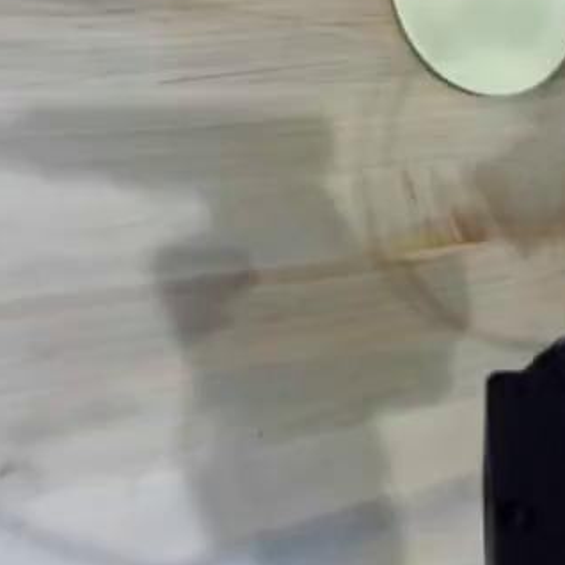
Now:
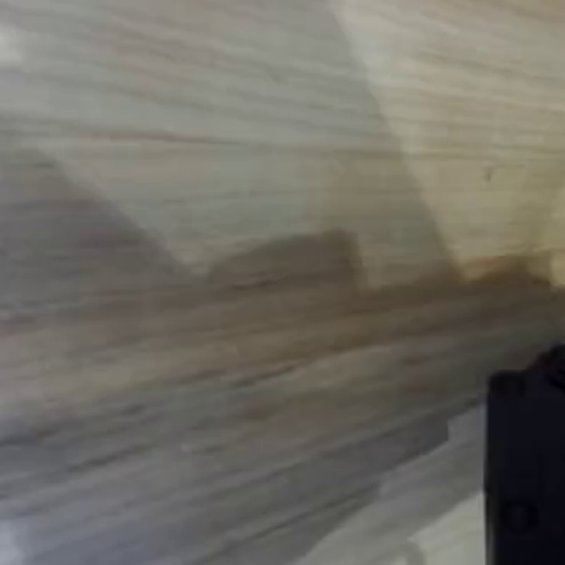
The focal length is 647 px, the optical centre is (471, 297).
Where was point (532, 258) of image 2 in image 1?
out of view
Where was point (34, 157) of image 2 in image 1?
out of view
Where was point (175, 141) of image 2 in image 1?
out of view
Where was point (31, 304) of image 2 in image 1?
out of view
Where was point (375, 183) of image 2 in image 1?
out of view
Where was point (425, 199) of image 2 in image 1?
out of view
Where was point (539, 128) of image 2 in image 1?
out of view
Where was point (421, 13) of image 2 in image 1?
out of view
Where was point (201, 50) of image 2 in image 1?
out of view
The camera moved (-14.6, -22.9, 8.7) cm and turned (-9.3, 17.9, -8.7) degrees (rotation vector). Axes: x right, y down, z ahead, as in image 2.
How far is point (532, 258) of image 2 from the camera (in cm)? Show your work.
Same point in image 1: out of view, so can't triangulate
Depth ≈ 17.9 cm
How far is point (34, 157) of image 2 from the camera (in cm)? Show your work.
Same point in image 1: out of view, so can't triangulate
Depth ≈ 10.0 cm
